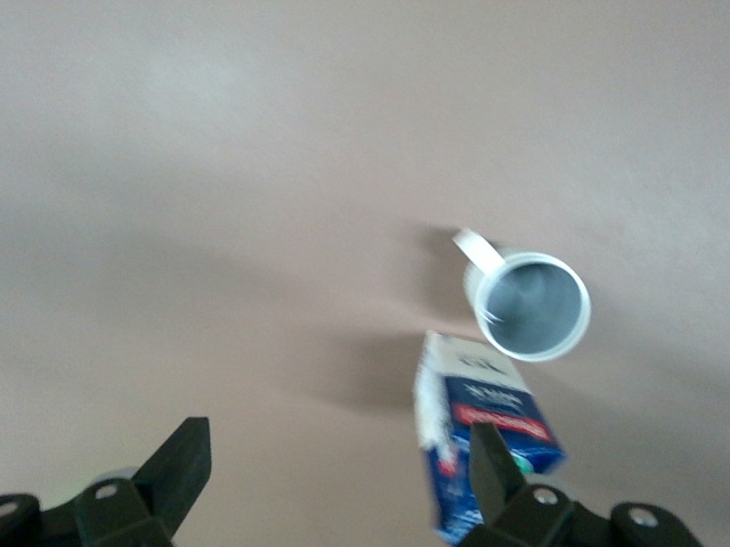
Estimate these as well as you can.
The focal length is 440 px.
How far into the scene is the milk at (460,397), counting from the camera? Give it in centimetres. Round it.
31 cm

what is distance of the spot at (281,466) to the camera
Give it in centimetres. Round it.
49 cm

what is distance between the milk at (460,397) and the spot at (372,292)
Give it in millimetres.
161 mm

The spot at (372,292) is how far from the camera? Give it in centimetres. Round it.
44 cm

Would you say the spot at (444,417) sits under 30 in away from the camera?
yes

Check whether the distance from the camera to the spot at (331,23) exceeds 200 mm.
yes

